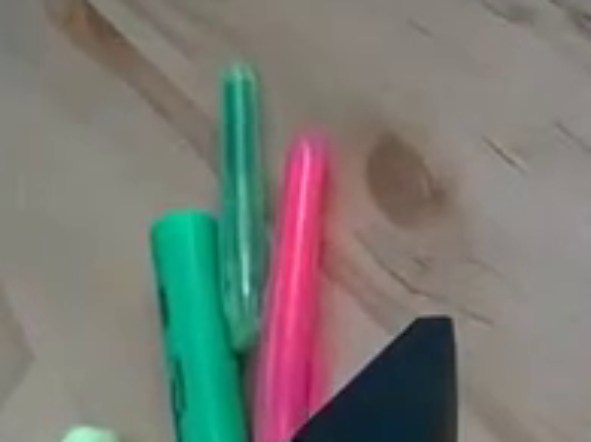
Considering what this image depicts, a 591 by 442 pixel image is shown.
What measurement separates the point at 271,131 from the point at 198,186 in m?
0.030

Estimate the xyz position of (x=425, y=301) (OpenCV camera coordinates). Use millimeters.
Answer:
(30, 18, 223)

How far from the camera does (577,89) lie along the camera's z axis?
0.690ft

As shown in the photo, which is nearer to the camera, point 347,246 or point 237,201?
point 347,246

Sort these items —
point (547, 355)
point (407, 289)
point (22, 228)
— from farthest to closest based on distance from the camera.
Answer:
point (22, 228) → point (407, 289) → point (547, 355)

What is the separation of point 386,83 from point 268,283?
2.34 inches

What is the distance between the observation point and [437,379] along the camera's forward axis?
0.284 ft

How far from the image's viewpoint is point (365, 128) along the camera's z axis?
25.4 cm

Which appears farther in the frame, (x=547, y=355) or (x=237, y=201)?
(x=237, y=201)

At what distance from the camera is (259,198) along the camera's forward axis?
269mm

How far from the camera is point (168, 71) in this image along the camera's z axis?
1.068 ft

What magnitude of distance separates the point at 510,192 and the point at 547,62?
3.2 centimetres

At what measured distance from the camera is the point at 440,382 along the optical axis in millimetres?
87

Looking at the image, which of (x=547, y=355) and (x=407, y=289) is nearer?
(x=547, y=355)

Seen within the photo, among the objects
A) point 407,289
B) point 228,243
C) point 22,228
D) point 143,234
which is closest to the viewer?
point 407,289

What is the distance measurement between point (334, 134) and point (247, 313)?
52 millimetres

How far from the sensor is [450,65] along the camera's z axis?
0.239 meters

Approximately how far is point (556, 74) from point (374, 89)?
55 millimetres

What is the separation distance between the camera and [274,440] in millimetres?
231

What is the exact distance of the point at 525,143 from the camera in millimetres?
216

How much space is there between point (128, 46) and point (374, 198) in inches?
5.51

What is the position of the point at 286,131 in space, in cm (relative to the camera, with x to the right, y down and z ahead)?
(-0.1, -2.5, 27.5)

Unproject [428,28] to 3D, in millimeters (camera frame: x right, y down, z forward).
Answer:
(35, -50, 249)
